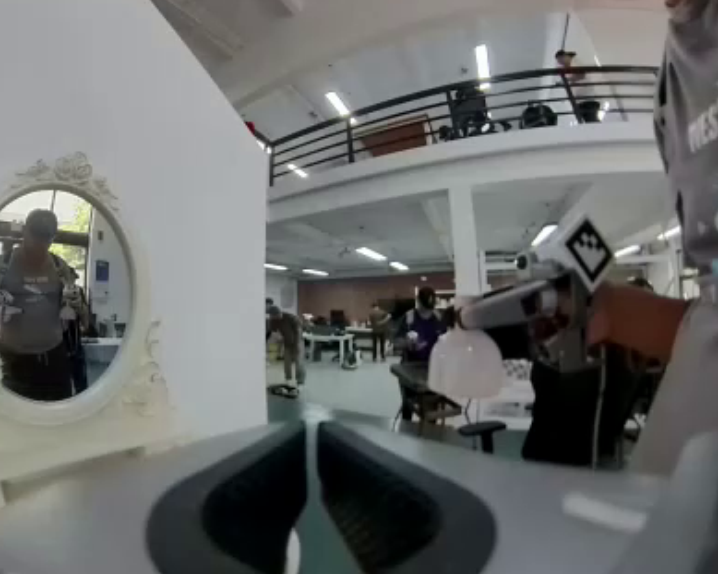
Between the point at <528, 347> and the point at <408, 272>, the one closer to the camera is the point at <528, 347>.
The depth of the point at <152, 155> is 0.7m.
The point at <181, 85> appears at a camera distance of 0.8m.
